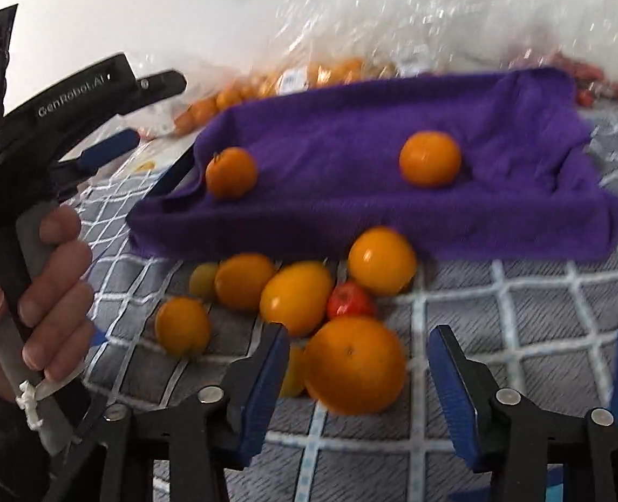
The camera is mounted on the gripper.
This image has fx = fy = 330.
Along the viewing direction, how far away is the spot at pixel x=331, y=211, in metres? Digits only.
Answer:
0.171
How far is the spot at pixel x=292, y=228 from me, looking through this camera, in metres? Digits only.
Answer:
0.184
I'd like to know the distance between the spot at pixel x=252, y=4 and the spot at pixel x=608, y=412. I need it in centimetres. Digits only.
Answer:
59.4
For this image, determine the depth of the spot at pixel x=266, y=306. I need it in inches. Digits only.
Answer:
6.2
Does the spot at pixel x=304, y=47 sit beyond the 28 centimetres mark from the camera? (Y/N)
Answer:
Y
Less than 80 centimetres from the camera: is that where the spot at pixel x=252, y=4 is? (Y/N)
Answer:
Y
